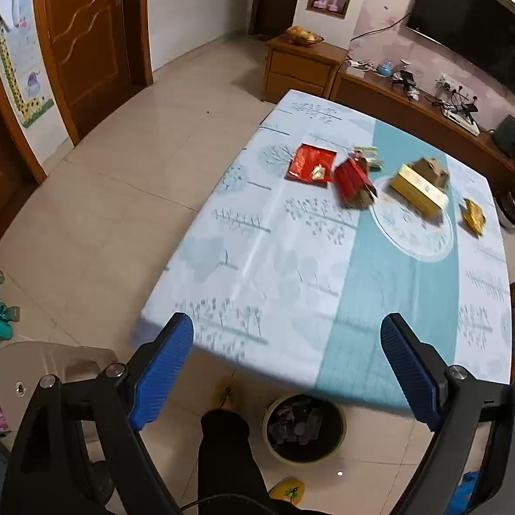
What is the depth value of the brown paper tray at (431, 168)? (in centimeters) 50.8 cm
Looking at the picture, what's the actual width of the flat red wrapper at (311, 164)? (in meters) 0.077 m
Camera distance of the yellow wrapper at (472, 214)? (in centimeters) 48.1 cm
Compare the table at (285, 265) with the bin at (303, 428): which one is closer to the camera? the table
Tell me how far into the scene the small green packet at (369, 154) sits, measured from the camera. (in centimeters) 51.9 cm
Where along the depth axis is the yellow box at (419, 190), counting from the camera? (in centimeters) 45.9 cm
